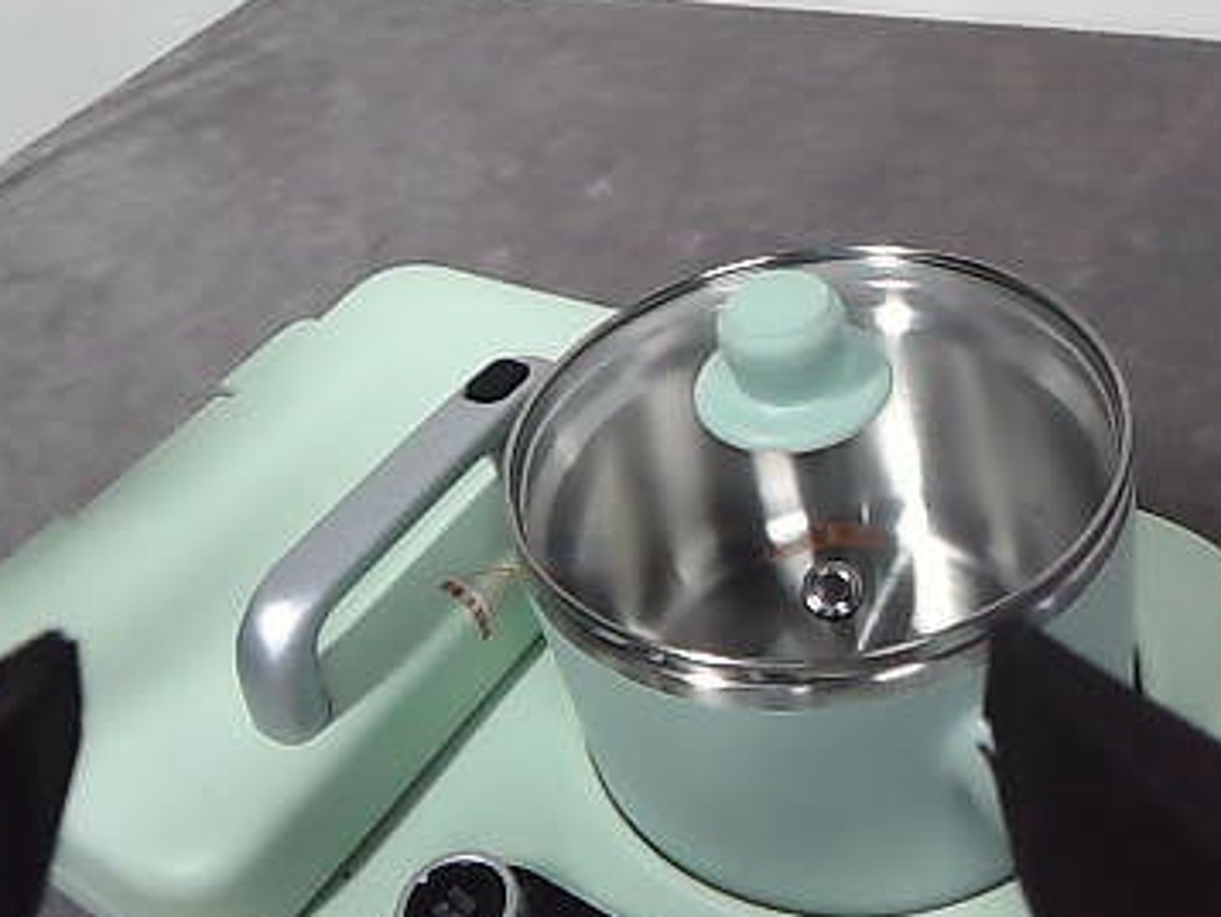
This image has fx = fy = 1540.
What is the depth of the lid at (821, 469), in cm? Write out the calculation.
True size ≈ 15.0 cm
Opposite edges: (515, 513), (1128, 425)
Size in the image = √((1128 - 515)² + (513 - 425)²) = 619 px
Distance = focal length · true size / size in the image = 1540 · 15.0 / 619 = 37.3 cm
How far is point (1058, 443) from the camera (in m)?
0.385
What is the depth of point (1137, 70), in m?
0.750
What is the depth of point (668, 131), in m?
0.819
